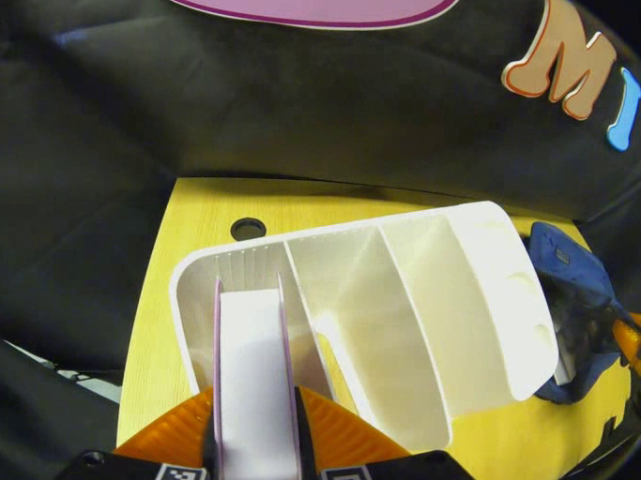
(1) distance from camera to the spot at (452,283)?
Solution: 11.1 inches
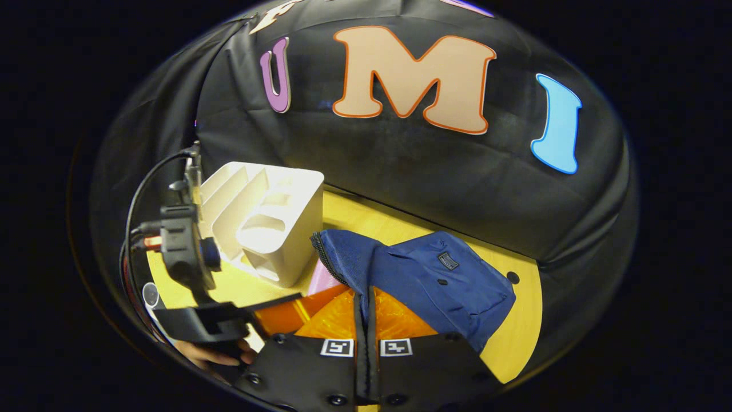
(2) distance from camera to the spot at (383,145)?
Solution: 17.3 inches
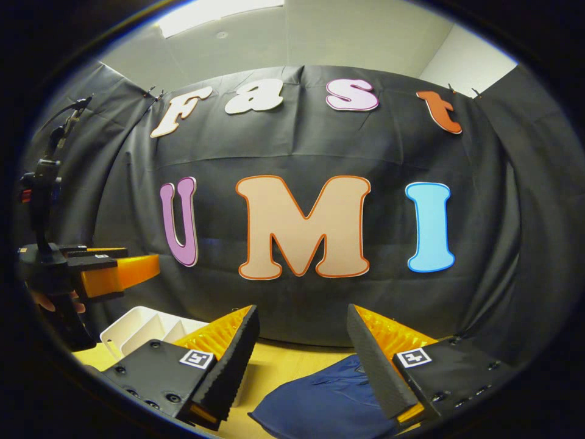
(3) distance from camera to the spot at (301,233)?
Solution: 20.1 inches
